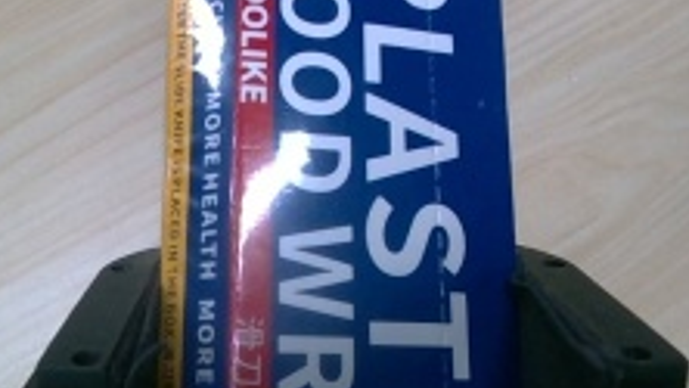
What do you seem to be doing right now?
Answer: I seem to be gripping or reaching around a box with my black gripper.
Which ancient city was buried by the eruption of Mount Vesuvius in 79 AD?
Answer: The Roman city of Pompeii was buried by that eruption.
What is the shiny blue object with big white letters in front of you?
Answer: A box of plastic food wrap
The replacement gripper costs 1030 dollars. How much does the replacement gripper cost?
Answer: 1030 dollars
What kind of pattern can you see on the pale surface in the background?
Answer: A light wood grain
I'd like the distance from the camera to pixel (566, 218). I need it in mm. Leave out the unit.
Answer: 257
